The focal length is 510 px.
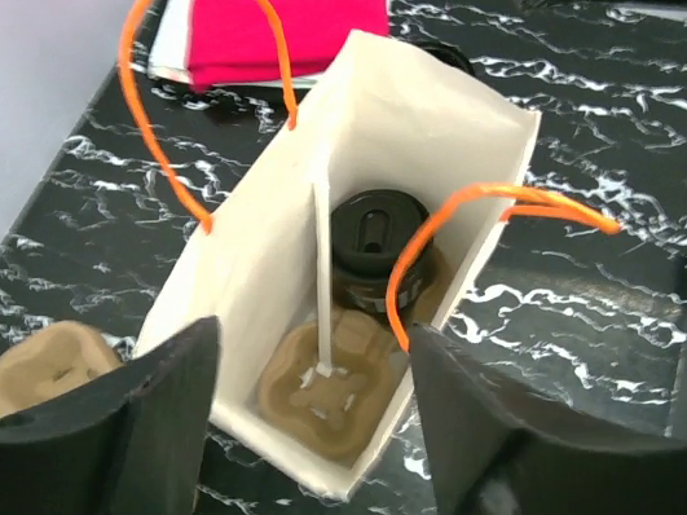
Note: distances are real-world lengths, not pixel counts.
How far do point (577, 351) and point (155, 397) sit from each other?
1.523ft

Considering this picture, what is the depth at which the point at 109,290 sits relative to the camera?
0.528 m

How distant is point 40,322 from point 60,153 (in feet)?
0.701

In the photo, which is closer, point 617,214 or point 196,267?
point 196,267

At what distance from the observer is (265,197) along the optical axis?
28.3 centimetres

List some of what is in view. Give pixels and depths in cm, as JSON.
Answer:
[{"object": "white stick", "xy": [322, 264], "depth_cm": 39.1}, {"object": "brown cup carrier", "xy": [326, 387], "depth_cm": 47.4}]

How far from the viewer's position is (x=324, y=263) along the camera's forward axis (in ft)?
1.281

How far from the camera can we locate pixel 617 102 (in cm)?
56.8

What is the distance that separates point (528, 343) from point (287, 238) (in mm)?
267

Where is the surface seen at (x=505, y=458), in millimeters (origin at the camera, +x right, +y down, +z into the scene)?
(23, 29, 72)

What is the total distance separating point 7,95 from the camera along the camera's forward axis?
0.513 metres

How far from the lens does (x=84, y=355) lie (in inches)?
17.11

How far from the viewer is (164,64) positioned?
1.952 ft

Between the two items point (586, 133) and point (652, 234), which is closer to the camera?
point (652, 234)

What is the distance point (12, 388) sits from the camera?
0.433m

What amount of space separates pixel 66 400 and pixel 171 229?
1.613 feet

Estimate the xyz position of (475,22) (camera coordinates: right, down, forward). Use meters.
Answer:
(0.160, -0.286, 0.625)
